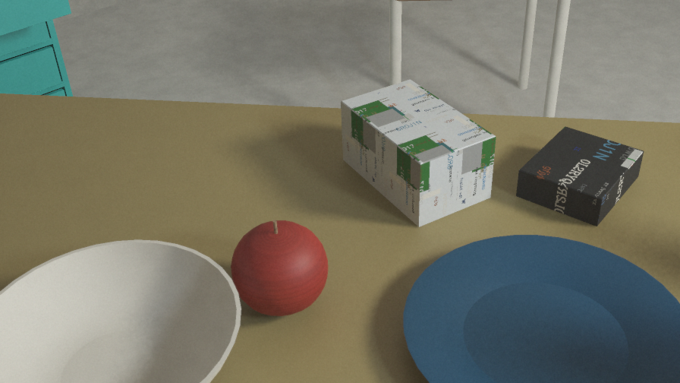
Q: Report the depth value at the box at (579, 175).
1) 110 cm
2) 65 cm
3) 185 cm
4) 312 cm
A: 2
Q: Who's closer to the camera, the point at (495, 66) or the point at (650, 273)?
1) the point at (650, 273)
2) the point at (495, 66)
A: 1
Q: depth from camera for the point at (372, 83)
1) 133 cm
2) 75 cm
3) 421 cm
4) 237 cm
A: 4
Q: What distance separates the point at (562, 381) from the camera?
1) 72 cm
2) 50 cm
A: 2
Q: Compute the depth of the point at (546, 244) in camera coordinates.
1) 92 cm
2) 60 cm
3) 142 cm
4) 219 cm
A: 2
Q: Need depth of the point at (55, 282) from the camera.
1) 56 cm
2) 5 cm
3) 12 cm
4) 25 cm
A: 1
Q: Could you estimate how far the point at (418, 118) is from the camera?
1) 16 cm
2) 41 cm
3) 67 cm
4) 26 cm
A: 3
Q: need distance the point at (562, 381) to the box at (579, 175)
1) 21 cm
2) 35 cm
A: 1
